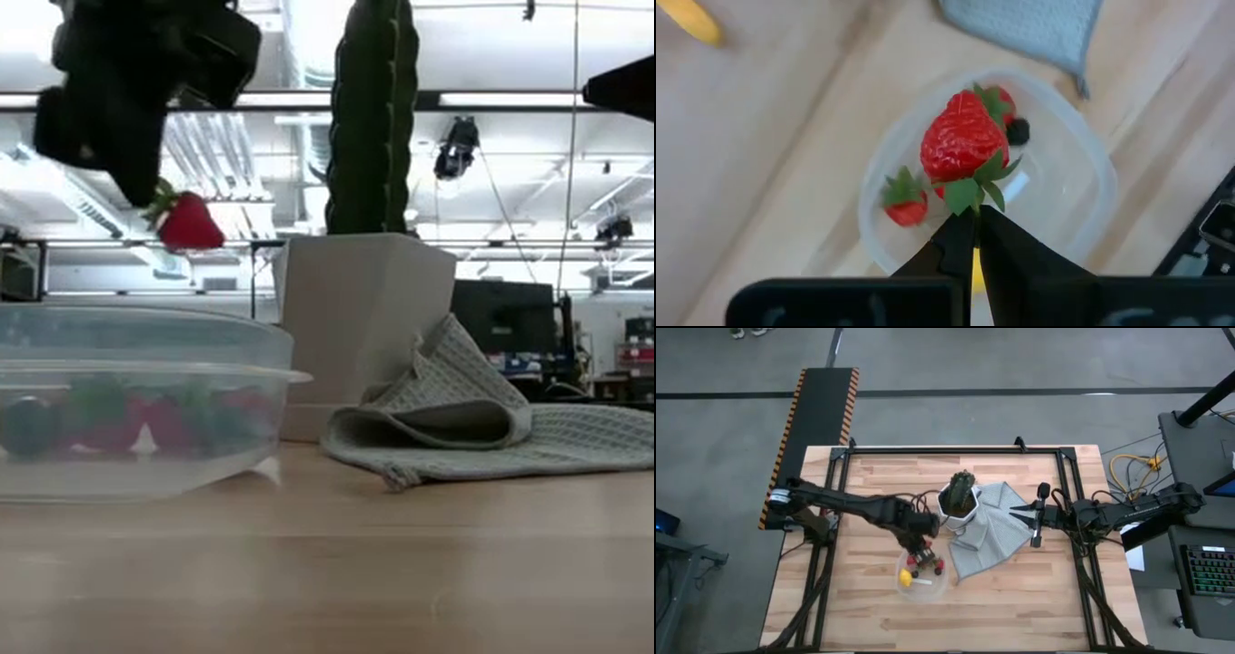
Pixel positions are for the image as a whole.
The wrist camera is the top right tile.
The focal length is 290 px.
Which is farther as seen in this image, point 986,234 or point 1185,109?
point 1185,109

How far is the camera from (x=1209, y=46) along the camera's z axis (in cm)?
30.8

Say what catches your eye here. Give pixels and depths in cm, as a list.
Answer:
- dark berry (1019, 133): 22.0 cm

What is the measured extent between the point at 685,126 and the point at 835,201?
0.382ft

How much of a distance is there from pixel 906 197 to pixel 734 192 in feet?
0.443

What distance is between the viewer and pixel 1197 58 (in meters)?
0.308

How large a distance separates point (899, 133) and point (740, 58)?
122mm

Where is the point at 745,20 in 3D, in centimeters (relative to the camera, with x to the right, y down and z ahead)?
(-13.7, -9.8, 19.5)

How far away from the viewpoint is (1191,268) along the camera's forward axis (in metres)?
0.311

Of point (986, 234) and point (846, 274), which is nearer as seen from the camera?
point (986, 234)

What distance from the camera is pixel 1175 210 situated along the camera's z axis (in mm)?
323

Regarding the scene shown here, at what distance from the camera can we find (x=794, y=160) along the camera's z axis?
0.232m

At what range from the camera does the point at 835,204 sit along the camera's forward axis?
0.811 feet

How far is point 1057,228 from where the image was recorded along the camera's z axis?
0.259 metres

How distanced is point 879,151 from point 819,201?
7.0cm

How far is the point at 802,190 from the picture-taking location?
23.9 cm

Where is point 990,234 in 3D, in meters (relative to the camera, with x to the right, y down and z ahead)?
(0.012, 0.019, 0.082)

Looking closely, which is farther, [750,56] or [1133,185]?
[1133,185]
